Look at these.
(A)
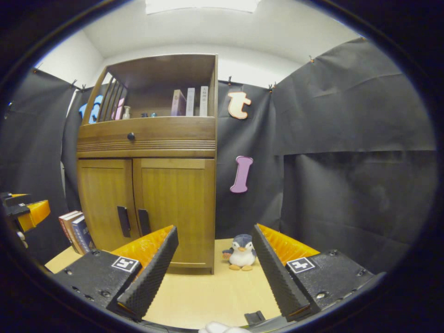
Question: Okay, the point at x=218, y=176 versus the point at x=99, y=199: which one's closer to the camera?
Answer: point at x=99, y=199

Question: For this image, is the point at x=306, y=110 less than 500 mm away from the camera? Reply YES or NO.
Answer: NO

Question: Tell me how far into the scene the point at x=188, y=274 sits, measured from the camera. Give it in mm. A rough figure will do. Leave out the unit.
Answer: 504

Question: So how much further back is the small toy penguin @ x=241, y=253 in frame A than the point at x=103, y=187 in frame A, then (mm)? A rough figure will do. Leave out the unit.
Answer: 151

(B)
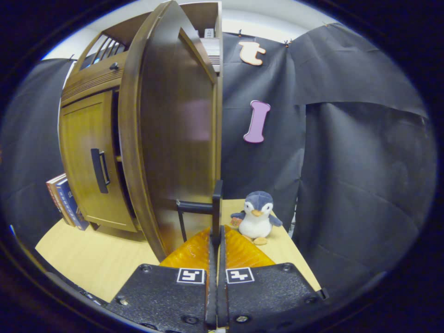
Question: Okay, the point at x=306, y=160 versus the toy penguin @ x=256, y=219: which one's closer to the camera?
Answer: toy penguin @ x=256, y=219

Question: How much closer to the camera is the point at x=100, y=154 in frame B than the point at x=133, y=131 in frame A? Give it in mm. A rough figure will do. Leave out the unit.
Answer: 136

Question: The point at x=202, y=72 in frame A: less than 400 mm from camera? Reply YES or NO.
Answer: NO

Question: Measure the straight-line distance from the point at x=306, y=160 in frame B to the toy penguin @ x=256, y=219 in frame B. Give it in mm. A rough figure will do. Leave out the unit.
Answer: 609

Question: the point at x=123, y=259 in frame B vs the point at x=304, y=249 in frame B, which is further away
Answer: point at x=304, y=249 in frame B

